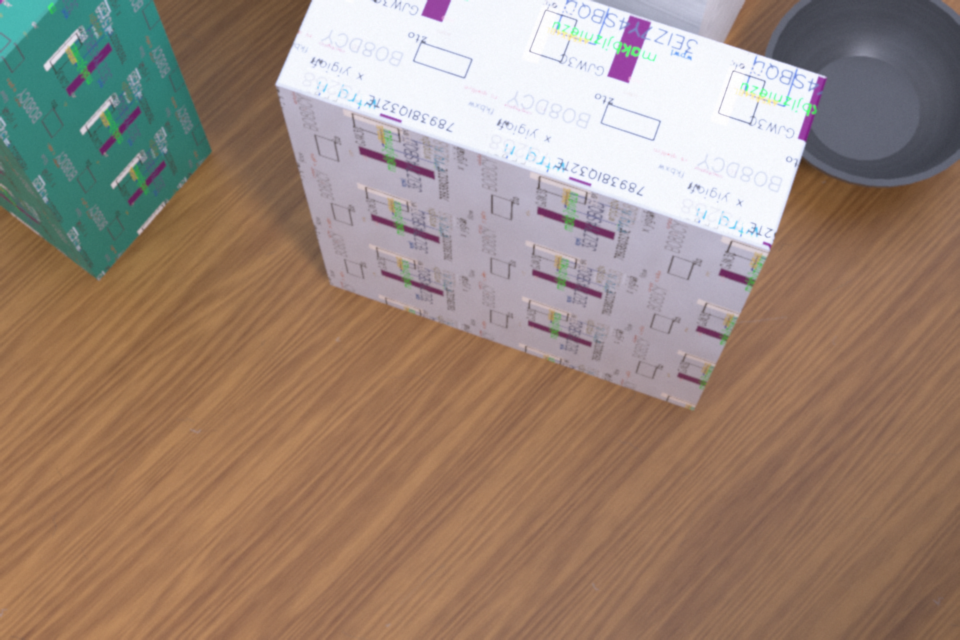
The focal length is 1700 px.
which nearer the box seen at [546, 174] or the bowl seen at [877, 86] ... box
pixel [947, 5] vs pixel [612, 142] closest ... pixel [612, 142]
further back: pixel [289, 218] or pixel [95, 115] ... pixel [289, 218]
pixel [546, 324] depth (metres) ... 0.66
farthest of pixel [173, 143] and pixel [755, 193] ... pixel [173, 143]
